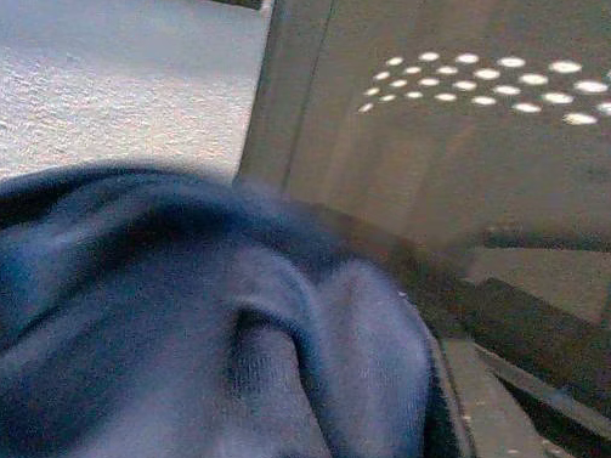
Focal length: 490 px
[INFO] measured depth of the surface at (253, 128): 12.0 in
[INFO] the surface at (1, 86) → the surface at (134, 27) length: 4.6 in
[INFO] the surface at (475, 78) or the surface at (94, 124) in front: The surface at (475, 78)
[INFO] the surface at (134, 27) camera range: 15.9 in
[INFO] camera-to-surface at (349, 329) distance: 3.1 in
[INFO] depth reading for the surface at (1, 86): 13.4 in
[INFO] the surface at (276, 372) z-depth: 2.7 in
